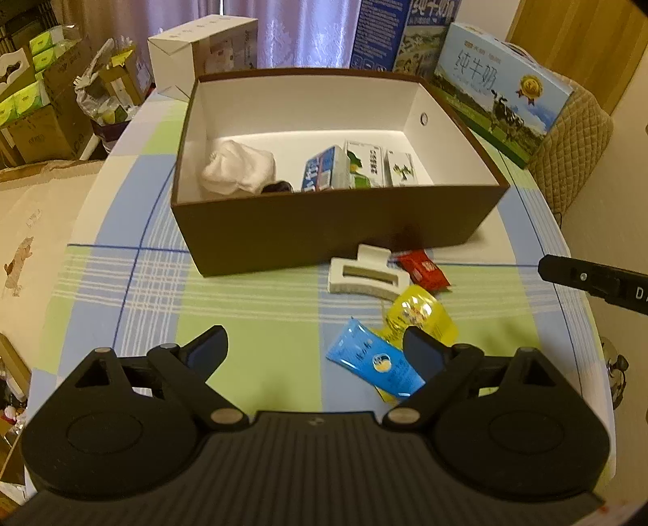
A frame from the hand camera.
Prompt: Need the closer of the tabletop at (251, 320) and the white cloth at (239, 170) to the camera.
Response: The tabletop

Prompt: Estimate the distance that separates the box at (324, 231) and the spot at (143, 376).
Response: 227 millimeters

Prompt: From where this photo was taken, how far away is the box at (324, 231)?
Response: 291 millimeters

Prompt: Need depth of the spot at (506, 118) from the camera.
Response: 478 millimeters

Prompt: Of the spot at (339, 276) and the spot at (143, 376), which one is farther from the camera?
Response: The spot at (339, 276)

